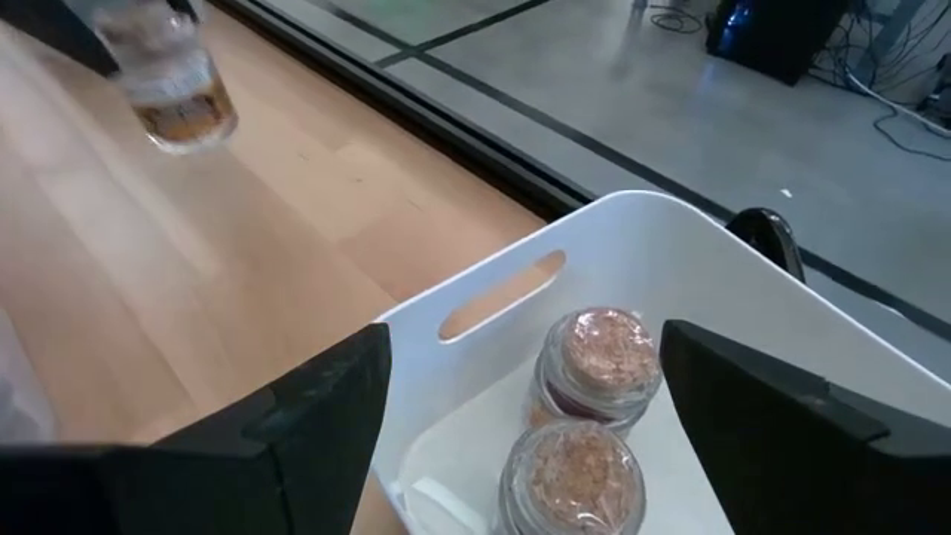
Panning which way, left or right, would be a mistake if you want the bottle located at 170,79 centred in the shot?
Right.
Would a person facing the camera see the jar located at 572,492 to the right of the bottle located at 170,79?
No.
Sorting items by how far they are from the camera, closest first, does the bottle located at 170,79 come after the jar located at 572,492?
Yes.
Dragging both straight at the camera, does the jar located at 572,492 reach it after the bottle located at 170,79?
No.
With a dark bar growing down from the image's top, would the jar located at 572,492 stay uncovered longer than the bottle located at 170,79?
Yes.
